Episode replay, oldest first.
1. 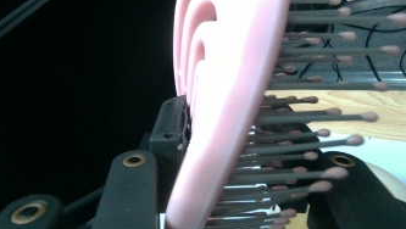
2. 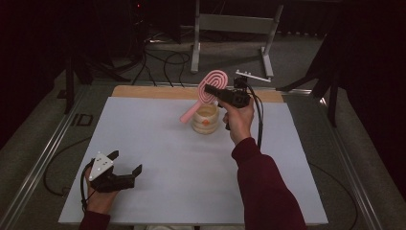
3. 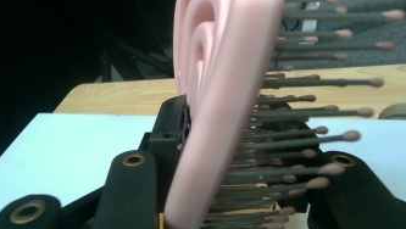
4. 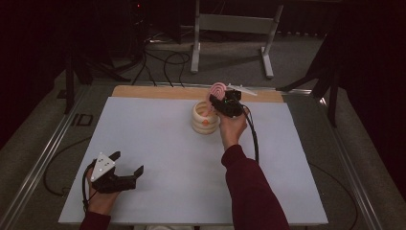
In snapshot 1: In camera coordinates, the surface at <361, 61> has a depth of 48.1 in.
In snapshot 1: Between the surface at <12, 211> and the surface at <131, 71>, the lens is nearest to the surface at <12, 211>.
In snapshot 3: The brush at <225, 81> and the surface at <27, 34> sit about 52.4 in from each other.
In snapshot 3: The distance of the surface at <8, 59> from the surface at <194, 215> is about 50.1 in.
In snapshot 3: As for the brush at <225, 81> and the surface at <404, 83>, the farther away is the surface at <404, 83>.
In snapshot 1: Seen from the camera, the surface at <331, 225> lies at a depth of 2.4 in.
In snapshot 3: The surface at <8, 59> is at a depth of 40.7 in.
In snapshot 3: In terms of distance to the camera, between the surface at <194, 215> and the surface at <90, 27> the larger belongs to the surface at <90, 27>.
